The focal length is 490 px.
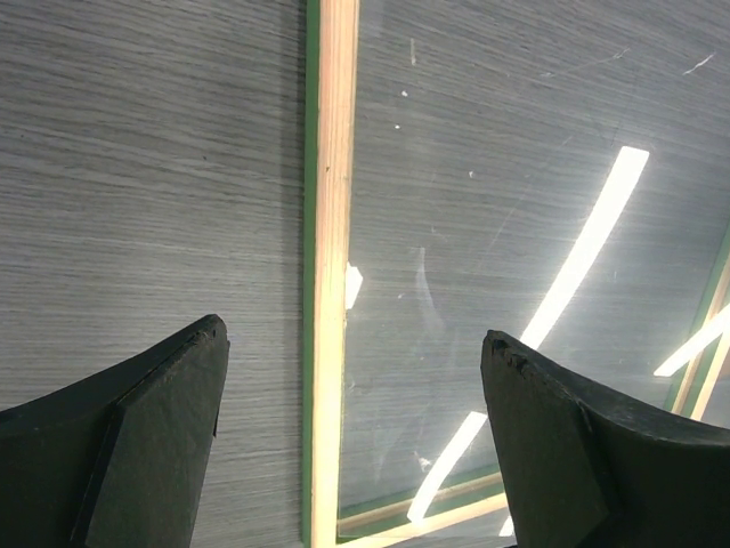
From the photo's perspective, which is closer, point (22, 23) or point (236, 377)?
point (22, 23)

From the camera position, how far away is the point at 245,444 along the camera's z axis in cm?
26.3

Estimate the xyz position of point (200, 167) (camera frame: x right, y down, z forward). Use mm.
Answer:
(-68, -44, 203)

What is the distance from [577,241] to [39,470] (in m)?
0.297

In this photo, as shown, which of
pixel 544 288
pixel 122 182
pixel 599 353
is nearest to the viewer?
pixel 122 182

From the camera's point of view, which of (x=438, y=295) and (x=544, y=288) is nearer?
(x=438, y=295)

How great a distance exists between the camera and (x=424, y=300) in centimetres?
27.2

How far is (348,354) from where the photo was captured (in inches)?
10.50

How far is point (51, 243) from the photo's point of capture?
0.630 feet

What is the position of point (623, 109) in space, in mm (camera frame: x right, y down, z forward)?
(145, -93, 275)

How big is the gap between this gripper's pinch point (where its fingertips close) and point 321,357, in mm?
103

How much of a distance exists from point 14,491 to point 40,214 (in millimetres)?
161

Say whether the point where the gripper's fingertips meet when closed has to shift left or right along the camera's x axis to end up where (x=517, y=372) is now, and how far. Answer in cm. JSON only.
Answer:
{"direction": "right", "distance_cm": 3.8}

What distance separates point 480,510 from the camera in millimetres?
362

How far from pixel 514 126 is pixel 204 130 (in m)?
0.153

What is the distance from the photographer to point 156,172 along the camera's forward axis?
19.7 cm

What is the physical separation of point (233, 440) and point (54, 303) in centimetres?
11.2

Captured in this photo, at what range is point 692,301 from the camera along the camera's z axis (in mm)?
369

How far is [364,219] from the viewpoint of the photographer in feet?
0.788

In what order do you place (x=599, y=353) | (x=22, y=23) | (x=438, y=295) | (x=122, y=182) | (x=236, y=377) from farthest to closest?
1. (x=599, y=353)
2. (x=438, y=295)
3. (x=236, y=377)
4. (x=122, y=182)
5. (x=22, y=23)

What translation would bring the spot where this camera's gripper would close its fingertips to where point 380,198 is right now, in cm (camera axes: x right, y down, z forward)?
(1.0, -5.5, 9.0)

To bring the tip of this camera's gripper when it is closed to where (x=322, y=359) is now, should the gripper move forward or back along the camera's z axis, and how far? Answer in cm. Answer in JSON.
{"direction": "forward", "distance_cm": 9.9}

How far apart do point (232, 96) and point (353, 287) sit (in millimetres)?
106

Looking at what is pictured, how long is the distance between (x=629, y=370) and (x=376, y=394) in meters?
0.212

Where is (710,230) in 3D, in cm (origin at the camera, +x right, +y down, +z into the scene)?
(24.4, -3.1, 34.5)

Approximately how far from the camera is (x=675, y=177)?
1.023 ft

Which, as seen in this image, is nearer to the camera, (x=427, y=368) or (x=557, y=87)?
(x=557, y=87)
